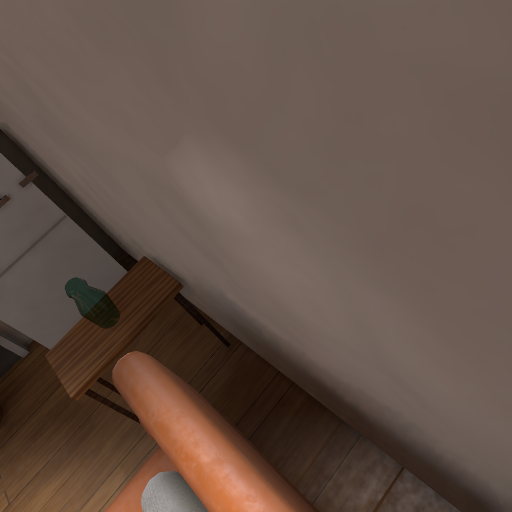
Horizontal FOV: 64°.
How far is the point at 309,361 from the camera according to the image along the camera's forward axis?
157.6 centimetres

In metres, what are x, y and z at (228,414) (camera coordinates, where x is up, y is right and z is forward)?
(-1.024, -0.178, 2.665)

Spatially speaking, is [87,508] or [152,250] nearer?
[152,250]

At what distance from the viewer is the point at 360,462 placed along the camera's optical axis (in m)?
2.19

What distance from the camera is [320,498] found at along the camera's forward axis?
215.9 centimetres

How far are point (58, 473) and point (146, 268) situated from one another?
1646 millimetres

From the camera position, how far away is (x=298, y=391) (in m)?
2.57

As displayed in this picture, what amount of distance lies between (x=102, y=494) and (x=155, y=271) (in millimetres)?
1504

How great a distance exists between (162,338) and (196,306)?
36.8cm

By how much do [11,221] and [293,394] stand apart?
2294 millimetres

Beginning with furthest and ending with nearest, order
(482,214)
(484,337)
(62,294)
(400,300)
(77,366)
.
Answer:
(62,294), (77,366), (400,300), (484,337), (482,214)

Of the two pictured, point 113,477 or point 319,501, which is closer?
point 319,501

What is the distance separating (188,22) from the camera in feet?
1.41

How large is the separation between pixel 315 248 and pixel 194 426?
3.455 feet

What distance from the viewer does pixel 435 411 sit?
914 millimetres

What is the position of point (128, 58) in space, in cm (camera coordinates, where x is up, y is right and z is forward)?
(28.8, -18.6, 60.1)

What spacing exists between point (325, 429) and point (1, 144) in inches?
124.82

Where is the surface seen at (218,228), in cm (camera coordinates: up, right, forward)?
(6.6, -9.0, 98.9)

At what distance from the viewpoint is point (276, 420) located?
2.51 m

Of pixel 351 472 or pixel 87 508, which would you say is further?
pixel 87 508

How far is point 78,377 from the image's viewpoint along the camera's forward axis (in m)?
2.28

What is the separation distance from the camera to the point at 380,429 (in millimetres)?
1661

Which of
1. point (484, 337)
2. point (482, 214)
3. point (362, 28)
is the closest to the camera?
point (362, 28)
